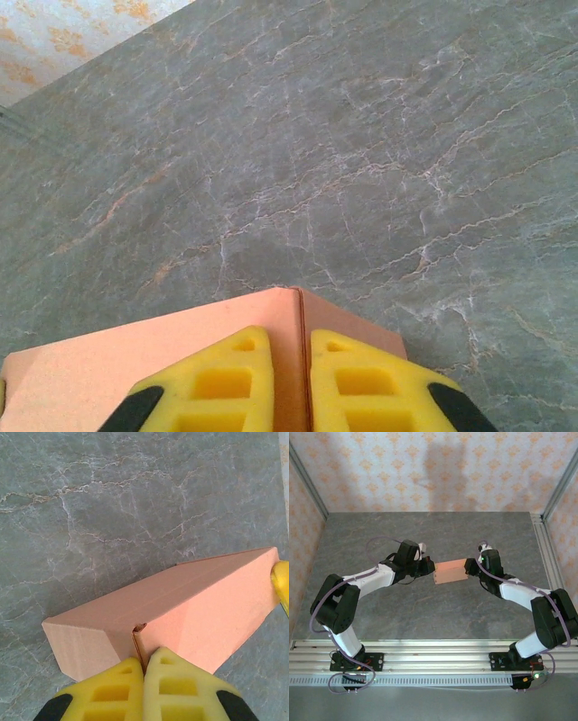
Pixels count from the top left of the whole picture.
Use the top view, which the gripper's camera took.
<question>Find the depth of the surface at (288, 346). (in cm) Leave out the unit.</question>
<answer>8.6</answer>
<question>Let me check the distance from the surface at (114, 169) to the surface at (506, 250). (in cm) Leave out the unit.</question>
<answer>36.1</answer>
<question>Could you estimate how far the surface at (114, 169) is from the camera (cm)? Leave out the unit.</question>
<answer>37.2</answer>
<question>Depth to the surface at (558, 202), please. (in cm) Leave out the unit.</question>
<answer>16.0</answer>
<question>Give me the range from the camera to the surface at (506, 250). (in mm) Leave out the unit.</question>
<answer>164</answer>
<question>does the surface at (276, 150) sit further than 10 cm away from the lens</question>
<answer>Yep.</answer>
